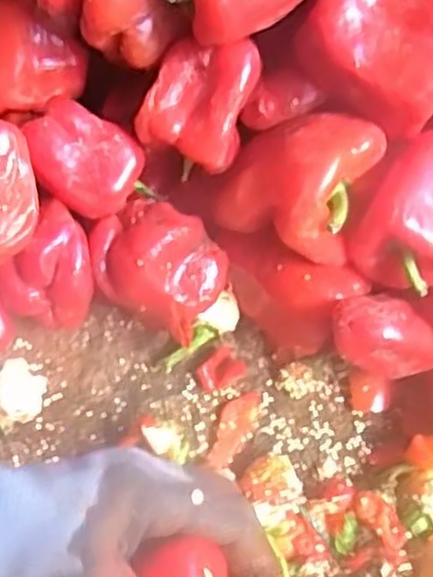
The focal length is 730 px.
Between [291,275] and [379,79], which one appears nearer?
[379,79]

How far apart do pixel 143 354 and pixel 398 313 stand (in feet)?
0.612

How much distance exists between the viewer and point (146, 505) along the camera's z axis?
0.235m

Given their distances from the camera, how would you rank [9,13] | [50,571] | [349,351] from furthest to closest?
[9,13], [349,351], [50,571]

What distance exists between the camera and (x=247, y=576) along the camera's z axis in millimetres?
251

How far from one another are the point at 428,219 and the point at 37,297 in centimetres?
26.0

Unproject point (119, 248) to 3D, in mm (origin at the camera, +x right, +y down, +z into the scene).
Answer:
(-66, -26, 488)

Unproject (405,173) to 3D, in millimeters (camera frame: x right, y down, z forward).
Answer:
(111, -66, 449)

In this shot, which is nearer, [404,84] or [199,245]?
[404,84]

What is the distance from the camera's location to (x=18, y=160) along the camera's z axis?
1.519 ft

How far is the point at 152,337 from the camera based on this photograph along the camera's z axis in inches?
21.71

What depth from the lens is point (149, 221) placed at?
0.493m

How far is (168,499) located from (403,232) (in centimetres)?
25.9

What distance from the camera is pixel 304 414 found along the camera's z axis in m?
0.529

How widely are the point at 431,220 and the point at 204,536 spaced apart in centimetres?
26.1

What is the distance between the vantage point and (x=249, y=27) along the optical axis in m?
0.436

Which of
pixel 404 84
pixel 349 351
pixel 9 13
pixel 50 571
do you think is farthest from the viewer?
pixel 9 13

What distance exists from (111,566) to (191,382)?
31.7 centimetres

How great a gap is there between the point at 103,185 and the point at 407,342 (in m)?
0.226

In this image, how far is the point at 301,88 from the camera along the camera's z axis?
0.468 metres

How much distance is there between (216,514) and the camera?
0.245 metres

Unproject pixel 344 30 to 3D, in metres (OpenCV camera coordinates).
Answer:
(0.069, -0.139, 0.424)

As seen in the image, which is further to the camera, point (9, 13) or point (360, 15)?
point (9, 13)
